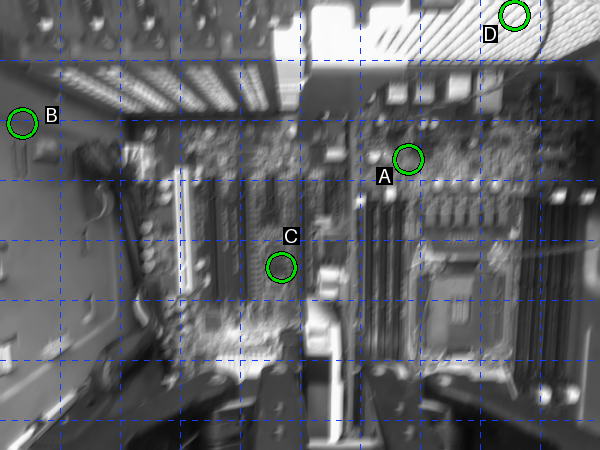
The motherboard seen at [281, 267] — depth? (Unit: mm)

approx. 267 millimetres

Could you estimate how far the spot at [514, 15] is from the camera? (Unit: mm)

approx. 159 millimetres

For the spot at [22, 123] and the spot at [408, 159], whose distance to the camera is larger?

the spot at [408, 159]

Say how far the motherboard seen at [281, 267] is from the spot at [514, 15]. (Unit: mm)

approx. 194 millimetres

